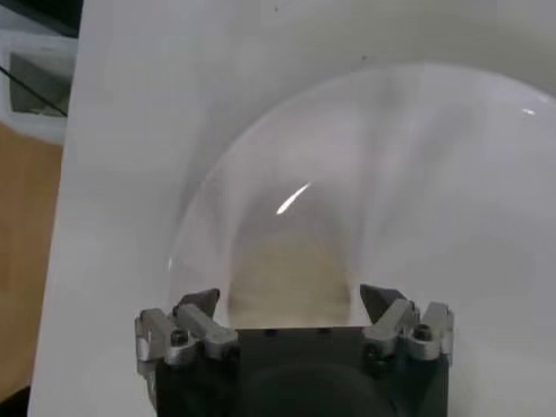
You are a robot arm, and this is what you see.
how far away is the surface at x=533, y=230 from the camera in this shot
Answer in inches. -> 9.3 inches
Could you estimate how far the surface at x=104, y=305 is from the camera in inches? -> 10.5 inches
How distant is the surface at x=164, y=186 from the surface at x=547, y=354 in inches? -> 11.2 inches
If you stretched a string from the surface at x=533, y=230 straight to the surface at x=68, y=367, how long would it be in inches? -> 13.3 inches
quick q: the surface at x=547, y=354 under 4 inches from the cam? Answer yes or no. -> no
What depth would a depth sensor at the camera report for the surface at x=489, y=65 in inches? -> 9.8 inches
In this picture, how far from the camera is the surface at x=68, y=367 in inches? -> 10.6 inches
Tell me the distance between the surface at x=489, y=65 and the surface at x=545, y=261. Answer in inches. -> 5.3 inches
